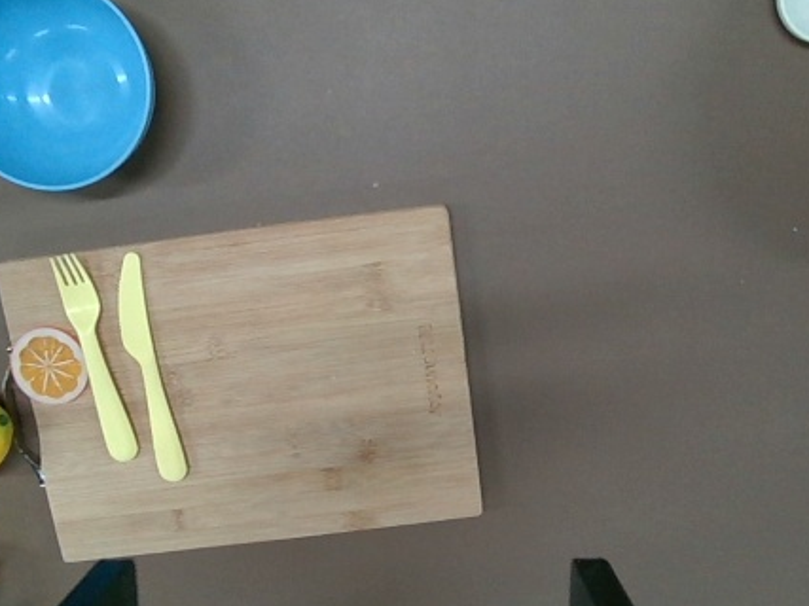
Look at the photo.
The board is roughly 0.326 meters across.
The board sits 0.542 meters from the camera.
